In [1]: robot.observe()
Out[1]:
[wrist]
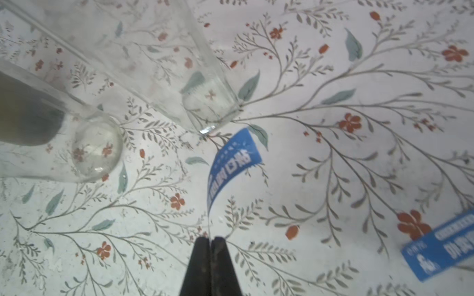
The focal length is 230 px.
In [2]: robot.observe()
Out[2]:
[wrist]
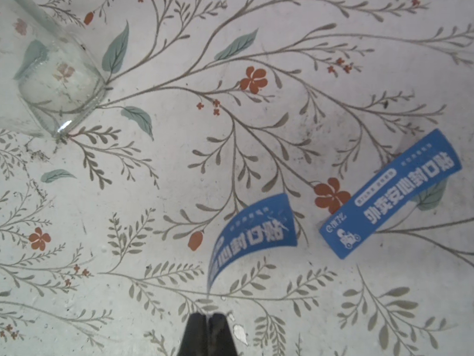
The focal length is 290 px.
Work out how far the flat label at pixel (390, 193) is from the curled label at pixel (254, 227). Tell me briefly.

That's roughly 2.9 inches.

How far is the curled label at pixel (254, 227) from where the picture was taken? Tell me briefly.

It's about 6.7 inches away.

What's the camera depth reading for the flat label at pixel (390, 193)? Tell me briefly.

That's 6.6 inches.

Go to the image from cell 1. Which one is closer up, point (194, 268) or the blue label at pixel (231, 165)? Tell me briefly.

Point (194, 268) is closest.

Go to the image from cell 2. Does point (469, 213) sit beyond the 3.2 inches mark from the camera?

yes

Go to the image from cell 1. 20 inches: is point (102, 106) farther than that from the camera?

no

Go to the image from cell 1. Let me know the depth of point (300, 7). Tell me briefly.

Maybe 9.1 inches.

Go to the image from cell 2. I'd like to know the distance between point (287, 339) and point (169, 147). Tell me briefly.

Looks like 4.8 inches.

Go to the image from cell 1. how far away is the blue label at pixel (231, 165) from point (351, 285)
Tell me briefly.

Just about 4.6 inches.

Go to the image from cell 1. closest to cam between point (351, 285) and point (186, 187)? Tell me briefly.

Pretty sure it's point (351, 285).

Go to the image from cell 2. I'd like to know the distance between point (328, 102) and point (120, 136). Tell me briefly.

Close to 5.0 inches.

